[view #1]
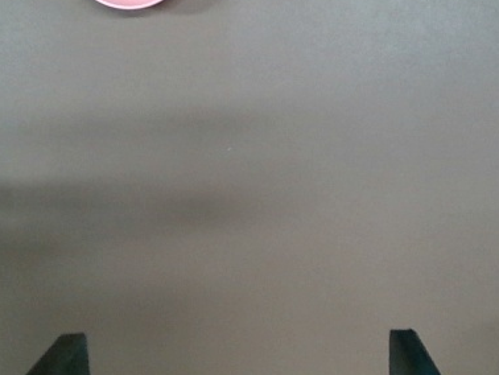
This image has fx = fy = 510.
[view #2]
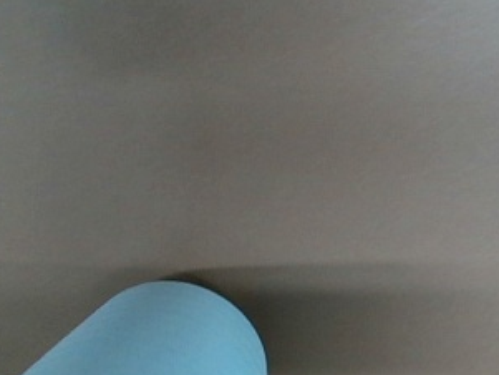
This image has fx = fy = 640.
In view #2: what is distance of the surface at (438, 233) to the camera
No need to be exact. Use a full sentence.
Measured from the camera, the surface at (438, 233) is 0.18 m away.
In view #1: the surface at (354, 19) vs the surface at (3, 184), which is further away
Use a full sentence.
Of the surface at (354, 19) and the surface at (3, 184), the one farther from the camera is the surface at (3, 184).
